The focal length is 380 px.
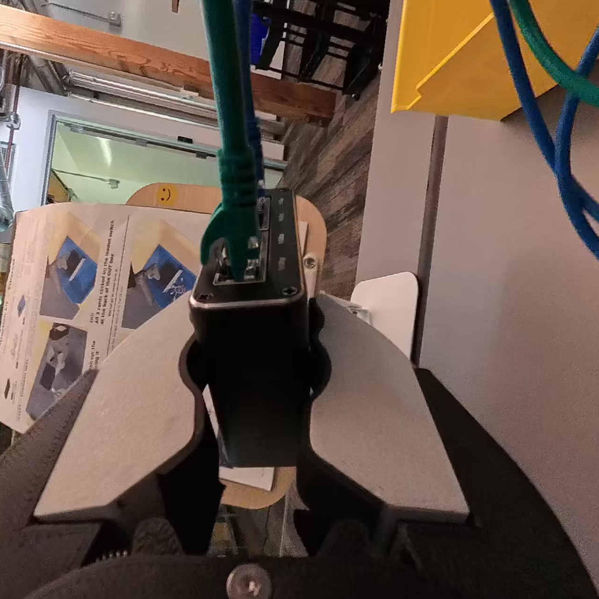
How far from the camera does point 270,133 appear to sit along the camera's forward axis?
482.9 cm

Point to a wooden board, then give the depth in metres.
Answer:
(187, 197), 0.424 metres

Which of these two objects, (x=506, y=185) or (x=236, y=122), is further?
(x=506, y=185)

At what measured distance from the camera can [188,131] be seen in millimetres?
3987

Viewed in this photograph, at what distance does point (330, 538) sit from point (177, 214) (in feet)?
1.35

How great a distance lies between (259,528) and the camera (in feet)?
11.11

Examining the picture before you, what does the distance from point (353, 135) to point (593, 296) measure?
2587 millimetres

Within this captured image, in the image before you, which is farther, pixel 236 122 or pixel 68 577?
pixel 236 122

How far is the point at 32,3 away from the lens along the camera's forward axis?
3.12 meters

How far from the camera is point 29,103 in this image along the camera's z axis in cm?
350.1

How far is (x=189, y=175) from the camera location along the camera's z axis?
4548 mm

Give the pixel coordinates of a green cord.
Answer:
(225,67)

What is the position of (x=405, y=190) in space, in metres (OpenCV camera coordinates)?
(0.132, -0.138, 0.514)

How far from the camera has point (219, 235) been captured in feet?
0.29

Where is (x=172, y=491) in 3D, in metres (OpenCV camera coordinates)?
(-0.023, 0.035, 0.064)

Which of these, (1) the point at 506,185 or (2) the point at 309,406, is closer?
(2) the point at 309,406

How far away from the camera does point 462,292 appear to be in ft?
1.27

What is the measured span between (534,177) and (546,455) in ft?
0.70

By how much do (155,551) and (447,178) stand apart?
45.6 cm

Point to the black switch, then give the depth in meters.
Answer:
(250, 371), 0.097 meters
